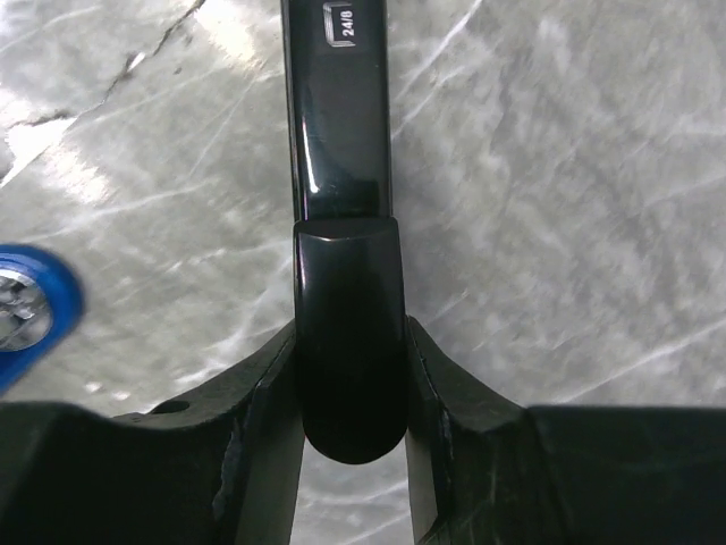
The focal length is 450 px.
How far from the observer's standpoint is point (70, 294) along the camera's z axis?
0.499ft

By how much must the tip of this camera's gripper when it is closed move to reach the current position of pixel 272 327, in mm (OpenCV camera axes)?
(-33, 4, 25)

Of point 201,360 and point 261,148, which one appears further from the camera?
point 201,360

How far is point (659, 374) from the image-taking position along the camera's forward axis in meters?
0.218

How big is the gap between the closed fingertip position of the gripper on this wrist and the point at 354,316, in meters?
0.034

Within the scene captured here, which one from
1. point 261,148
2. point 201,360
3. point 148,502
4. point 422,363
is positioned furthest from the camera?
point 201,360

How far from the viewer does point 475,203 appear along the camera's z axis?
0.566 ft

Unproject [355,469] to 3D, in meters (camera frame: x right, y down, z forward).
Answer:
(-0.007, 0.092, 0.206)

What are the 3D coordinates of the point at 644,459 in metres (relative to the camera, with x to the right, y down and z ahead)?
(0.019, 0.013, 0.030)

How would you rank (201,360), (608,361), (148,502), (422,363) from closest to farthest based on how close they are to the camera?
(148,502)
(422,363)
(201,360)
(608,361)

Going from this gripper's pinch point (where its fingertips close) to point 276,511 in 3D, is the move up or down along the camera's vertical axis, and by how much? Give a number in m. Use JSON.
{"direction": "down", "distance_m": 0.035}

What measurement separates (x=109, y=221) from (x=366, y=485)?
157 mm

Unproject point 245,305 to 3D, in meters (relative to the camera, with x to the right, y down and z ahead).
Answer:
(-0.048, 0.014, 0.170)

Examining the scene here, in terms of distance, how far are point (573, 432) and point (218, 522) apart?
6.0cm

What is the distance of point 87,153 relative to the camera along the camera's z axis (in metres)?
0.143

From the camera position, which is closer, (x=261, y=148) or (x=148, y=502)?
(x=148, y=502)

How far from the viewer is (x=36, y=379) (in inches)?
6.49

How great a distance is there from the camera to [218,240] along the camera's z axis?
0.525 ft

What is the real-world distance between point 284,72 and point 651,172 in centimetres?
15.0

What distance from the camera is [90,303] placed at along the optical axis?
0.159 meters

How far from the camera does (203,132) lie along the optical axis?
148 mm

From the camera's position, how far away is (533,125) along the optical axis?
166 millimetres

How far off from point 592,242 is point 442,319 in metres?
0.071

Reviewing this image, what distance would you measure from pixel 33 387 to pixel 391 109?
0.168 metres

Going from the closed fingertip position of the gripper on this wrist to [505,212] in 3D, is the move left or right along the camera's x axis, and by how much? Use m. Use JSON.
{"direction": "right", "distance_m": 0.058}

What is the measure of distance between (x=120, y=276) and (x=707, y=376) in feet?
0.898

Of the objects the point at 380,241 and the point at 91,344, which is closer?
the point at 380,241
